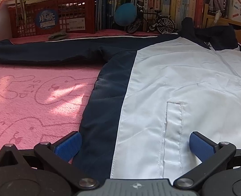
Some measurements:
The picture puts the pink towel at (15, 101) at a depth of 20.9 cm.
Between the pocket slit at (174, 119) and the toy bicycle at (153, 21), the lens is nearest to the pocket slit.
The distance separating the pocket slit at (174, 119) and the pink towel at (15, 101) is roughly 21.4 cm.
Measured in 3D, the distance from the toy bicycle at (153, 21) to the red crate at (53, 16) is 34.5 cm.
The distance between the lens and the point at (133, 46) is 33.9 cm.
